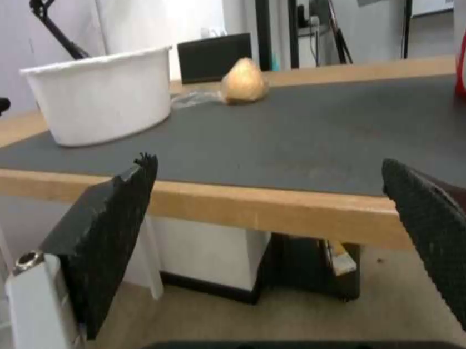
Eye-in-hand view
The estimated width of the bagged pale bun @ column 245, row 85 is 0.080 m.
The z-distance from the camera to the bagged pale bun @ column 245, row 85 is 0.501 m.
